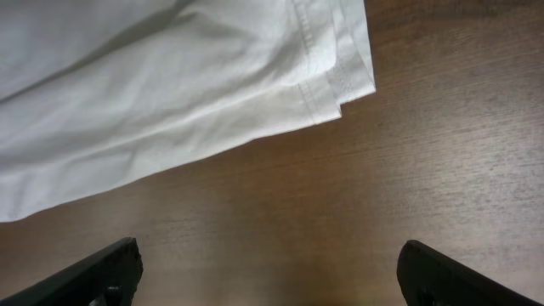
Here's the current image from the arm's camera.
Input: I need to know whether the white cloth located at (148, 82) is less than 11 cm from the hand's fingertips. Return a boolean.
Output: false
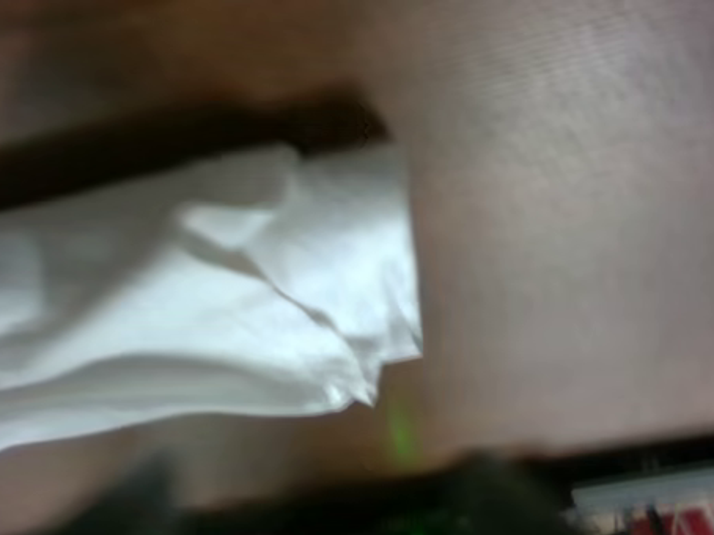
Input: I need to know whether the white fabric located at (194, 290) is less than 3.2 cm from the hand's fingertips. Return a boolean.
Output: false
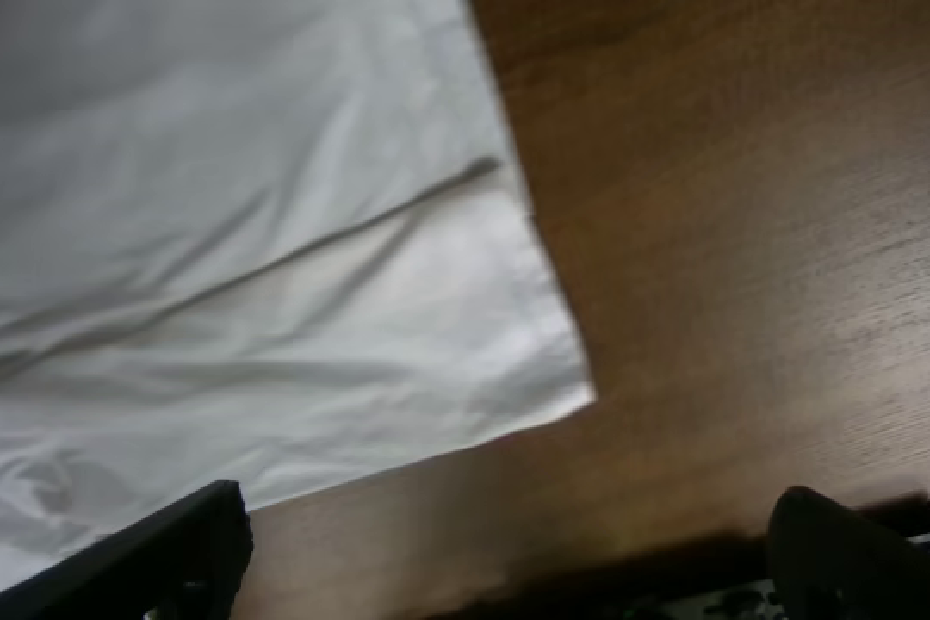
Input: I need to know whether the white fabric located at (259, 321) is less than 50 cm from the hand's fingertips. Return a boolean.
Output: true
